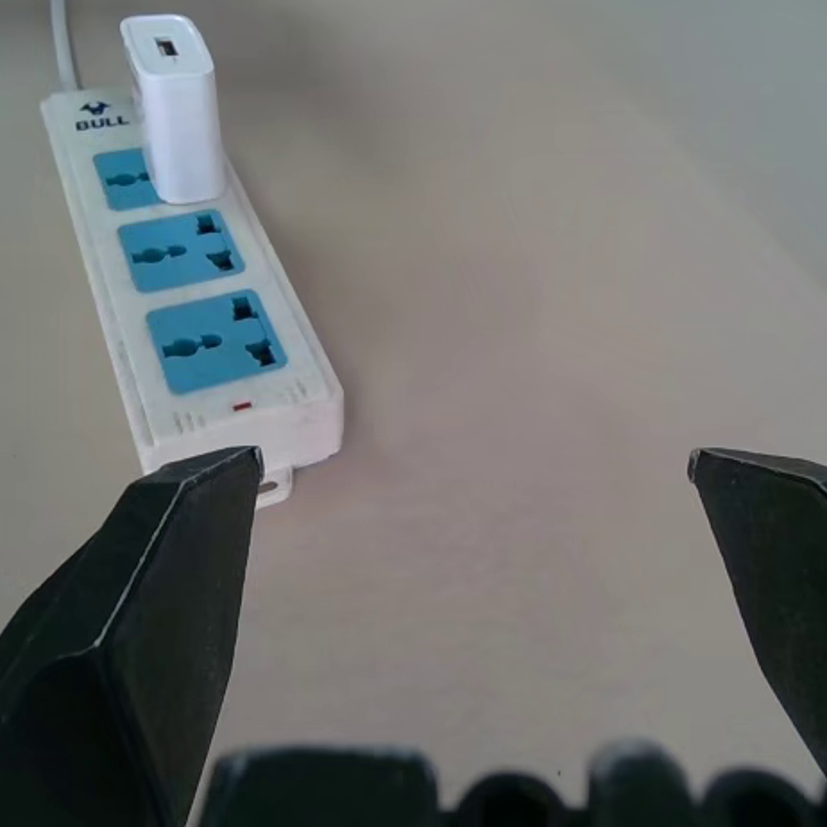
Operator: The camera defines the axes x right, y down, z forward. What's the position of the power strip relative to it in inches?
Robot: [-2.3, -0.4, 8.0]
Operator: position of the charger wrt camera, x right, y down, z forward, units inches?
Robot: [-3.0, -4.0, 8.4]
